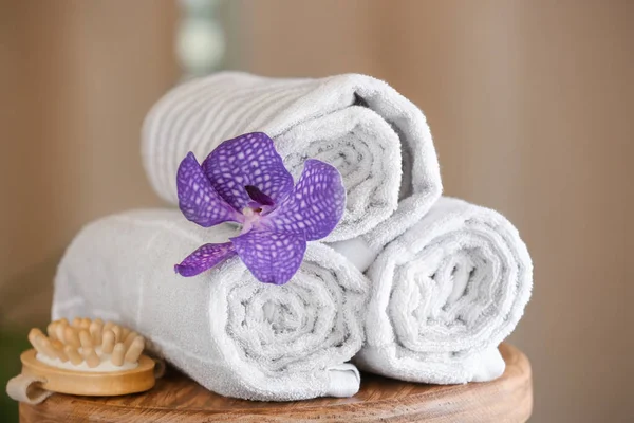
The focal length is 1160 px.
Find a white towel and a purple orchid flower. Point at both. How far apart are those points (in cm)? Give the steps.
White towel: at (220, 307), depth ≈ 73.6 cm
Purple orchid flower: at (257, 206), depth ≈ 73.6 cm
Difference in the image plane ≈ 6.8 cm
Depth difference = 73.6 − 73.6 = 0.0 cm
Distance = √(difference in the image plane² + depth difference²) = √(6.8² + 0.0²) = 6.8 cm
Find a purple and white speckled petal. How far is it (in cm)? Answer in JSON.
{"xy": [247, 169], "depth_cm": 72.5}
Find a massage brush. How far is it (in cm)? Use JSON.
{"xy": [85, 361], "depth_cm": 79.4}
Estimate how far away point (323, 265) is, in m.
0.77
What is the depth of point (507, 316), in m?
0.81
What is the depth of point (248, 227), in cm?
73.4
